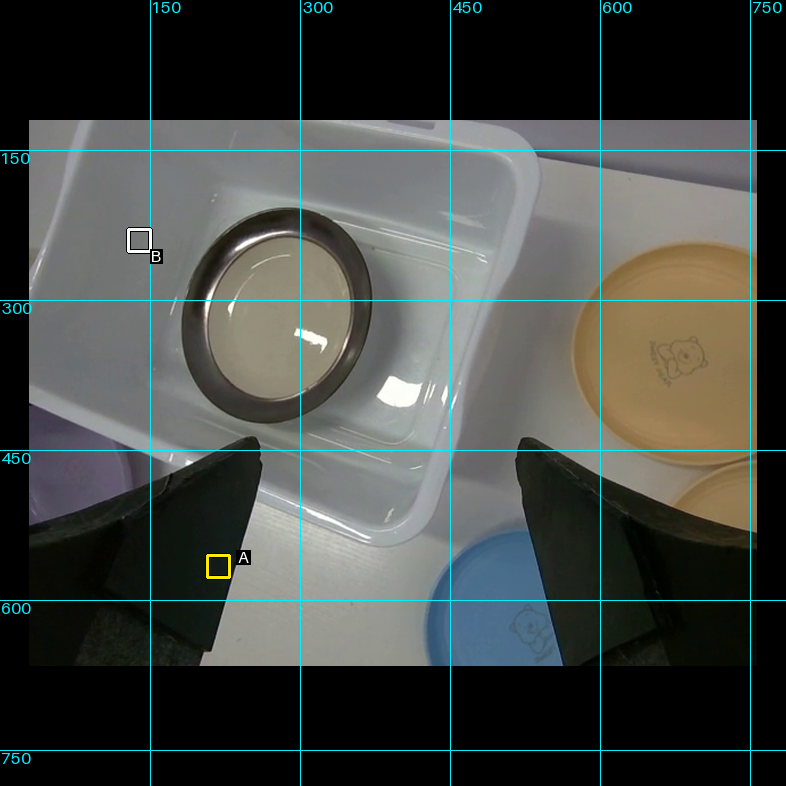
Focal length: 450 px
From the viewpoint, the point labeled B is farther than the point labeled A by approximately 359 mm.
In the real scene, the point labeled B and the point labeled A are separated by 476 mm, point to point.
